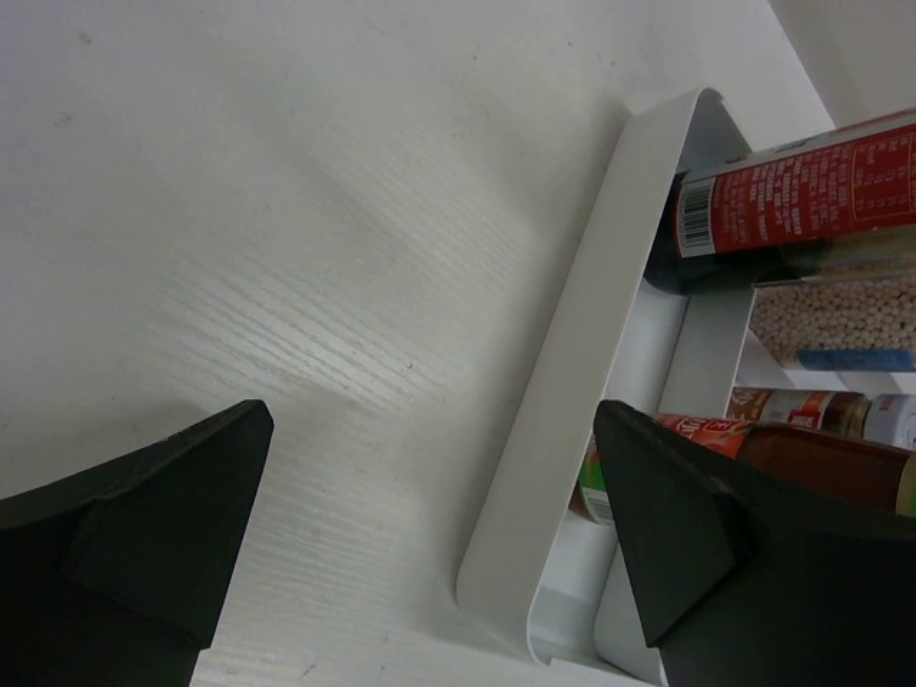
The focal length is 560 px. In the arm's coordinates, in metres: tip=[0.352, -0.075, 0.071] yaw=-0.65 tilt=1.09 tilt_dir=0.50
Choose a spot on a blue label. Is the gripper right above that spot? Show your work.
Blue label: at (895, 358)
Going straight down, the gripper lands at: (333, 408)
Error right in the image ≈ 0.254 m
Error up in the image ≈ 0.020 m
Image right, in the arm's axes = (cos(yaw), sin(yaw)) = (cos(-0.65), sin(-0.65)) = (0.796, -0.605)
Image up, in the arm's axes = (-sin(yaw), cos(yaw)) = (0.605, 0.796)
Move = error right × image right + error up × image up = 0.254 × (0.796, -0.605) + 0.020 × (0.605, 0.796) = (0.214, -0.138) m
Target = tip + move = (0.352, -0.075) + (0.214, -0.138) = (0.566, -0.213) m
Distance to move = √(0.214² + (-0.138)²) = 0.255 m
Lined up (within 0.02 m)? 0.255 ≥ 0.02, so no
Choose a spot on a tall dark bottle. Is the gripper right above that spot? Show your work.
Tall dark bottle: at (816, 208)
Going straight down, the gripper lands at: (333, 408)
Error right in the image ≈ 0.161 m
Error up in the image ≈ 0.077 m
Image right, in the arm's axes = (cos(yaw), sin(yaw)) = (cos(-0.65), sin(-0.65)) = (0.796, -0.605)
Image up, in the arm's axes = (-sin(yaw), cos(yaw)) = (0.605, 0.796)
Move = error right × image right + error up × image up = 0.161 × (0.796, -0.605) + 0.077 × (0.605, 0.796) = (0.175, -0.036) m
Target = tip + move = (0.352, -0.075) + (0.175, -0.036) = (0.527, -0.111) m
Distance to move = √(0.175² + (-0.036)²) = 0.179 m
Lined up (within 0.02 m)? 0.179 ≥ 0.02, so no
